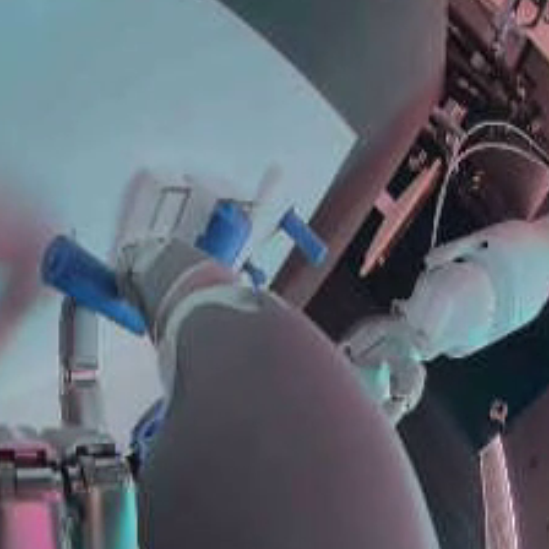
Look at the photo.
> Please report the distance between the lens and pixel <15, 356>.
11.8 cm or so.
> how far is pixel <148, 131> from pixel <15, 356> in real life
Close to 10.3 cm.
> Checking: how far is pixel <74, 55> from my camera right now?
Roughly 8.6 cm.
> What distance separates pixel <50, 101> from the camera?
It's 8.6 cm away.
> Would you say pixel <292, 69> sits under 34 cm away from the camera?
Yes
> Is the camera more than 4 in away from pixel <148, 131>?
Yes
